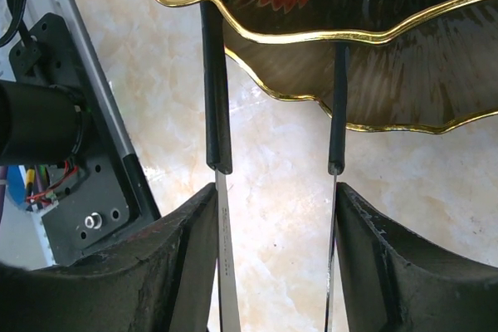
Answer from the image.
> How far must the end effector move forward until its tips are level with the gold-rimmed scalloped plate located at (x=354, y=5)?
0.6 cm
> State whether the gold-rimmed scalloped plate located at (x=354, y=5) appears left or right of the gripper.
right
